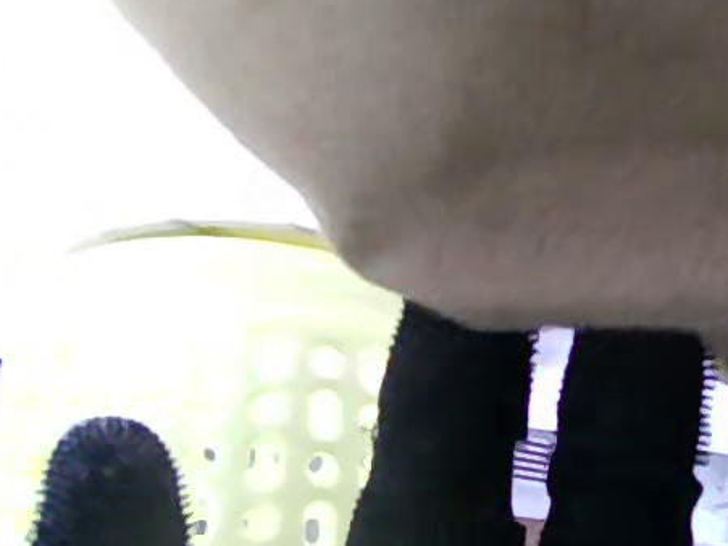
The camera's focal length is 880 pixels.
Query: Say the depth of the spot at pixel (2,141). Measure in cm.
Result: 27.3
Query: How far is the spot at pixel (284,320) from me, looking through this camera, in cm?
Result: 28.7
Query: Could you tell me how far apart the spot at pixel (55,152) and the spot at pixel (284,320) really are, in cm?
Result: 7.7
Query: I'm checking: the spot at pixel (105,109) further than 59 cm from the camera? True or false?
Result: False.
